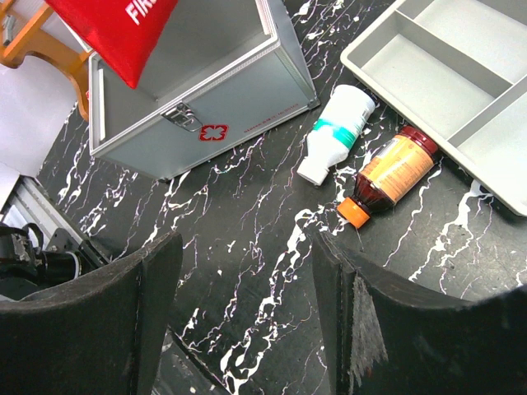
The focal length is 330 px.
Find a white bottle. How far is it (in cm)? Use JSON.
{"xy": [341, 123], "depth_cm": 31.7}
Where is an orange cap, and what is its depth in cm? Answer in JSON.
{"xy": [350, 210], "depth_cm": 29.8}
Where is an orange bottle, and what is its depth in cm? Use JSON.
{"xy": [407, 158], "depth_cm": 27.8}
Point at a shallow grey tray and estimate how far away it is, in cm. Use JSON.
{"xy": [445, 61], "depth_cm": 31.7}
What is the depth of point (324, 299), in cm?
12.1
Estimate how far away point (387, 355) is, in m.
0.066
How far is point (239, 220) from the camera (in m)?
0.396
